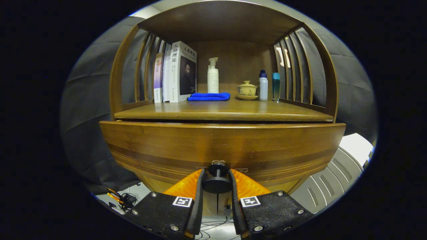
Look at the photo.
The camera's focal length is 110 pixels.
The yellowish lidded cup at x=247, y=90 has a depth from the camera of 362mm.
The white pump bottle at x=213, y=77 appears at a camera distance of 368mm.
The distance from the camera to the wooden drawer at x=219, y=146 is 149mm.
Of the bright blue cloth at x=209, y=97 and pixel x=153, y=166, the one nearer the lens is pixel x=153, y=166.
